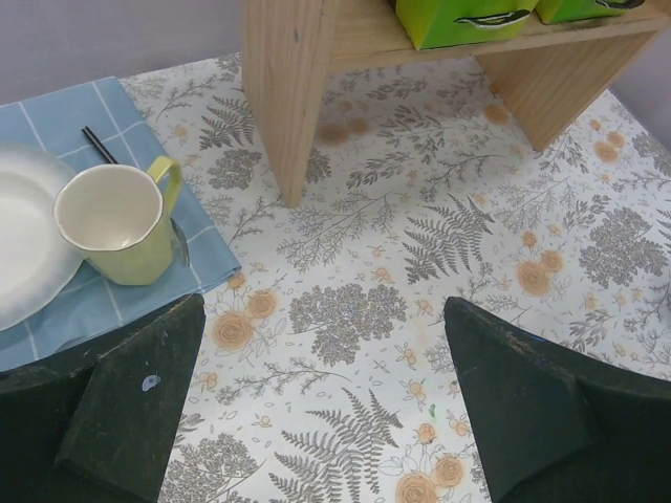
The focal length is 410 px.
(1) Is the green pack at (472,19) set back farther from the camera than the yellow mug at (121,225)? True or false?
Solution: False.
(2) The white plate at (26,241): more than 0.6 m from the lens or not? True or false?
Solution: False.
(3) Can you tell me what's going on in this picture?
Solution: Two dark gripper fingers reach over a tabletop with a fern and flower pattern, with a mug and a white plate on a blue cloth to the left and a wooden shelf holding green items at the top.
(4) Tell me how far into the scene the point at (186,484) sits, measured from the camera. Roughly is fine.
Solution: 0.36 m.
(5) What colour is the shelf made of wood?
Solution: The shelf is a light tan colour.
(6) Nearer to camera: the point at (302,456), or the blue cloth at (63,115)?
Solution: The point at (302,456).
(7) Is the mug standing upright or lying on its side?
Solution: The mug is standing upright.
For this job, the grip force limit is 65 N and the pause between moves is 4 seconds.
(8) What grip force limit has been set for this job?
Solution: The grip force limit is 65 N.
